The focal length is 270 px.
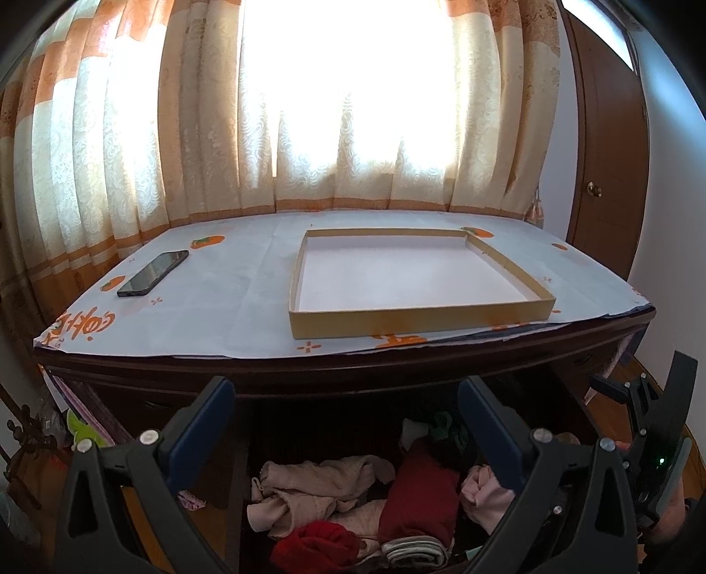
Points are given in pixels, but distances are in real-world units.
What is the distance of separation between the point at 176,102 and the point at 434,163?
0.733 metres

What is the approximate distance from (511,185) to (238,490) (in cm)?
104.0

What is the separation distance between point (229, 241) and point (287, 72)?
452mm

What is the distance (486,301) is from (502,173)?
0.690 metres

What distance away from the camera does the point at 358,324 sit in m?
0.231

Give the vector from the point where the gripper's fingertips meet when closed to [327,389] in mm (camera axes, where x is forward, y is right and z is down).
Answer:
(95, -16, 41)

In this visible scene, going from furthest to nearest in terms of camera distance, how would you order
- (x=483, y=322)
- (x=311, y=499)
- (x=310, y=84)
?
1. (x=310, y=84)
2. (x=483, y=322)
3. (x=311, y=499)

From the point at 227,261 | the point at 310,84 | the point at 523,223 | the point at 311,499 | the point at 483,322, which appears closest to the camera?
the point at 311,499

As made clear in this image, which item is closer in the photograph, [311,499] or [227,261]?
[311,499]

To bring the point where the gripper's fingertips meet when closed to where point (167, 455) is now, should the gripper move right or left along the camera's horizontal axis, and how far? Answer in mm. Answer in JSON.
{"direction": "left", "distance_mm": 50}

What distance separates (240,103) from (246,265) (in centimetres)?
45.8

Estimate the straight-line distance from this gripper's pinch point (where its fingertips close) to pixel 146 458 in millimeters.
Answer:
98

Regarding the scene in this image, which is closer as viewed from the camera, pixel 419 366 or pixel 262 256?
pixel 419 366

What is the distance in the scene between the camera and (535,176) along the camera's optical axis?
71.6 centimetres

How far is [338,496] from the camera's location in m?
0.194

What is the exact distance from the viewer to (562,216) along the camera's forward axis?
2.542 ft

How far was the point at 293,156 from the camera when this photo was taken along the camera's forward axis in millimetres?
603

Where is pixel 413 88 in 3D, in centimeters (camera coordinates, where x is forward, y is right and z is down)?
(53.6, 18.0, -56.3)

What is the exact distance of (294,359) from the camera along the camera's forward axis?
0.215 meters

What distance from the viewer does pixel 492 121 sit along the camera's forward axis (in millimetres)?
599

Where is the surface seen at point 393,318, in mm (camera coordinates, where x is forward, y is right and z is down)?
(231, 41, 15)

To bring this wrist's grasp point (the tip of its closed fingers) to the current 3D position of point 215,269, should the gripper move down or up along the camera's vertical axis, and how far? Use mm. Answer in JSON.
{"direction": "up", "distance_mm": 81}

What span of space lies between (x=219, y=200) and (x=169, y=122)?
0.283 meters

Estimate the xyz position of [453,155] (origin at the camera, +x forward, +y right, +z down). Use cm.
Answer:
(66.0, 31.4, -42.6)

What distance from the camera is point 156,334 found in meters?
0.225

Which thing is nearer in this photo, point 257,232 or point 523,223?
point 257,232

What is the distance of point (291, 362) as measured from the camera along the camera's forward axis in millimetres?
216
